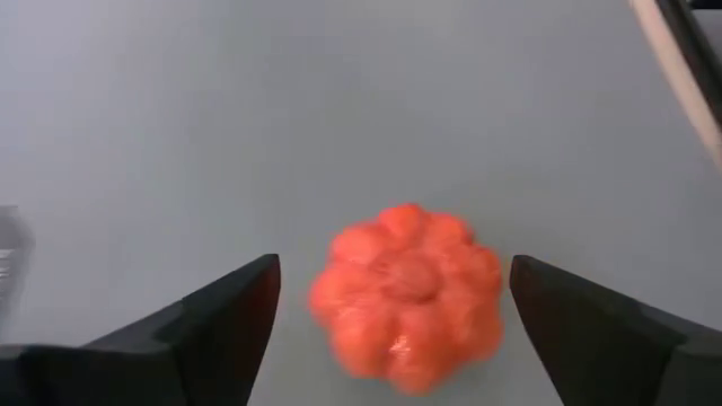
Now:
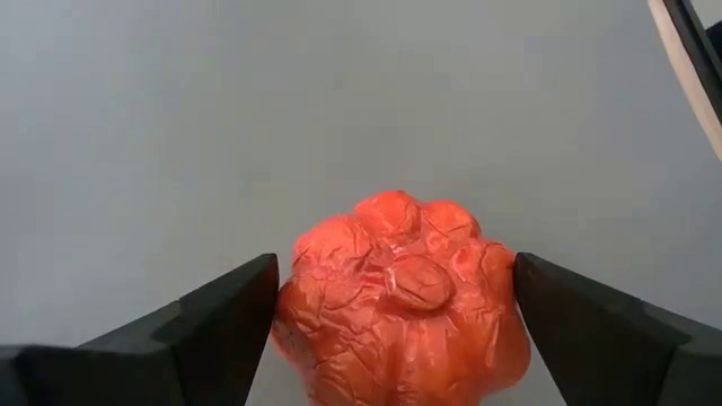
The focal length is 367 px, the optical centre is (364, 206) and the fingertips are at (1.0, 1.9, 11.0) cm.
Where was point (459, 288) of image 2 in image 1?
[446, 283]
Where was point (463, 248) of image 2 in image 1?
[454, 252]
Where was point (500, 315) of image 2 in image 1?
[478, 304]
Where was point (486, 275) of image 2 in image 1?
[470, 274]
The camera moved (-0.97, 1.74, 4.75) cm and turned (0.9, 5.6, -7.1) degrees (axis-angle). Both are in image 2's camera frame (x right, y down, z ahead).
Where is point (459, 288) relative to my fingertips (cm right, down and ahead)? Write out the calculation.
Same point in image 1: (446, 283)
Lens distortion: small
Corrected for the turn = (446, 283) rotated by (-0.9, -5.6, 7.1) degrees = (399, 295)
Disparity in x = 399 − 459 = -60 px
Pixels from centre = 399 − 364 = 35 px
Depth = (focal length × move right − pixels from centre × move ahead) / disparity = (367 × (-0.97) − 35 × 4.75) / (-60) = (-355.99 − 166.25) / (-60) = -522.24 / (-60) = 8.7 cm
Right of the camera = (x − centre x) × depth / focal length = (459 − 364) × 8.7 / 367 = 2.3 cm
Down from the camera = (y − centre y) × depth / focal length = (288 − 206) × 8.7 / 367 = 1.9 cm
From the fingertips = (right, down, depth) − fingertips = (2.3, 1.9, 8.7) − (1.0, 1.9, 11.0) = (1.3, 0.0, -2.3) cm
Would the fingertips close on that exact spot? yes
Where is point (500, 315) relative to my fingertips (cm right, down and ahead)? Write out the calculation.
Same point in image 1: (478, 304)
Lens distortion: small
Corrected for the turn = (478, 304) rotated by (-0.9, -5.6, 7.1) degrees = (427, 319)
Disparity in x = 427 − 500 = -73 px
Pixels from centre = 427 − 364 = 63 px
Depth = (focal length × move right − pixels from centre × move ahead) / disparity = (367 × (-0.97) − 63 × 4.75) / (-73) = (-355.99 − 299.25) / (-73) = -655.24 / (-73) = 9.0 cm
Right of the camera = (x − centre x) × depth / focal length = (500 − 364) × 9.0 / 367 = 3.3 cm
Down from the camera = (y − centre y) × depth / focal length = (315 − 206) × 9.0 / 367 = 2.7 cm
From the fingertips = (right, down, depth) − fingertips = (3.3, 2.7, 9.0) − (1.0, 1.9, 11.0) = (2.3, 0.8, -2.0) cm
Would the fingertips close on that exact spot? maybe
